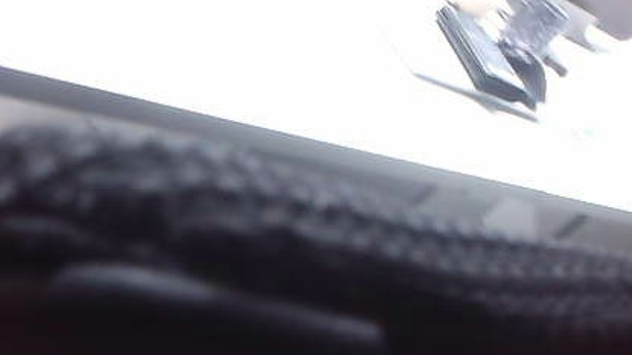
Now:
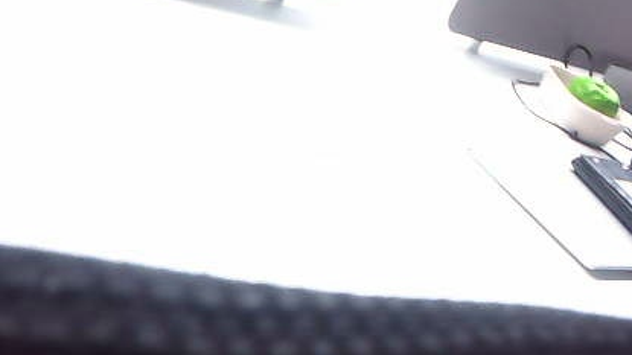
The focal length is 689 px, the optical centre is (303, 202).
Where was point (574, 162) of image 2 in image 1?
[438, 12]
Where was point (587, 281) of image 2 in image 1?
[410, 80]
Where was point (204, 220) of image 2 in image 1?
out of view
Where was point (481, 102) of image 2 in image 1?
out of view
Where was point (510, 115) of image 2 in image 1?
out of view
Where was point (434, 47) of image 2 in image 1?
out of view
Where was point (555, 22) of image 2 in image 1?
out of view
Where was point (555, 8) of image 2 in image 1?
out of view
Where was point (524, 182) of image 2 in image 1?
[388, 13]
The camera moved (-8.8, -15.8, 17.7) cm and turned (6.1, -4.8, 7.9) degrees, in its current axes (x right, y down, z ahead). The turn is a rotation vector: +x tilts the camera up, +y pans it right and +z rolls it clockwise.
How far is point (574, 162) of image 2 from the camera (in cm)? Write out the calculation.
In image 1: (438, 12)
Lens distortion: small
Corrected for the turn = (438, 12) rotated by (-6.1, 4.8, -7.9) degrees = (472, 66)
Shift in x = 472 - 574 = -102 px
Pixels from centre = 472 - 303 = 169 px
Depth = (focal length * move right - pixels from centre * move ahead) / shift = (689 * (-8.8) - 169 * 17.7) / (-102) = (-6063.2 - 2991.3) / (-102) = -9054.5 / (-102) = 88.8 cm
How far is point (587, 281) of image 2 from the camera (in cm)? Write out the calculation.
In image 1: (410, 80)
Lens distortion: small
Corrected for the turn = (410, 80) rotated by (-6.1, 4.8, -7.9) degrees = (455, 136)
Shift in y = 136 - 281 = -145 px
Pixels from centre = 136 - 202 = -66 px
Depth = (focal length * move down - pixels from centre * move ahead) / shift = (689 * (-15.8) - (-66) * 17.7) / (-145) = (-10886.2 - (-1168.2)) / (-145) = -9718 / (-145) = 67.0 cm
